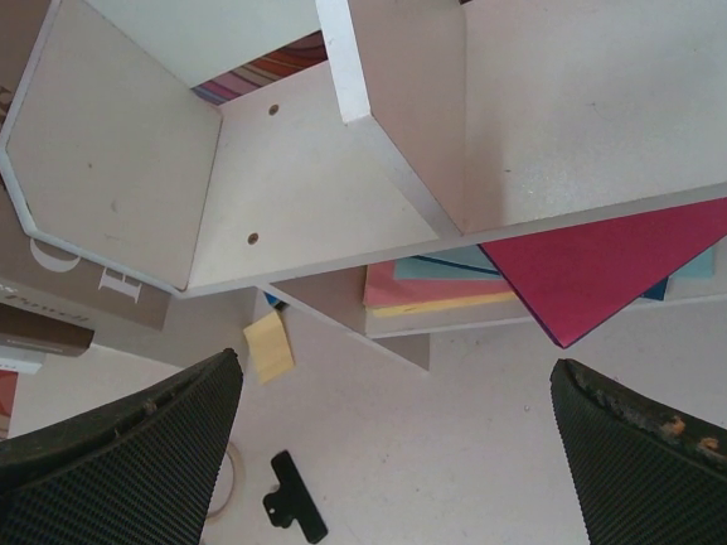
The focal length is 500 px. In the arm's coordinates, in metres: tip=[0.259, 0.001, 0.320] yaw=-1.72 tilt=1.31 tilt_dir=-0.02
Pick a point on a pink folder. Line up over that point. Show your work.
Pink folder: pixel (576, 274)
Spot straight below the gripper: (573, 464)
Error right in the picture ≈ 0.036 m
Error up in the picture ≈ 0.103 m
Picture right, in the arm's axes = (cos(yaw), sin(yaw)) = (cos(-1.72), sin(-1.72)) = (-0.149, -0.989)
Picture up, in the arm's axes = (-sin(yaw), cos(yaw)) = (0.989, -0.149)
Move = error right × picture right + error up × picture up = 0.036 × (-0.149, -0.989) + 0.103 × (0.989, -0.149) = (0.097, -0.051) m
New position = tip + move = (0.259, 0.001) + (0.097, -0.051) = (0.356, -0.050) m
Length of the move = √(0.097² + (-0.051)²) = 0.110 m
Lined up before moving (within 0.02 m)? 0.110 ≥ 0.02, so no
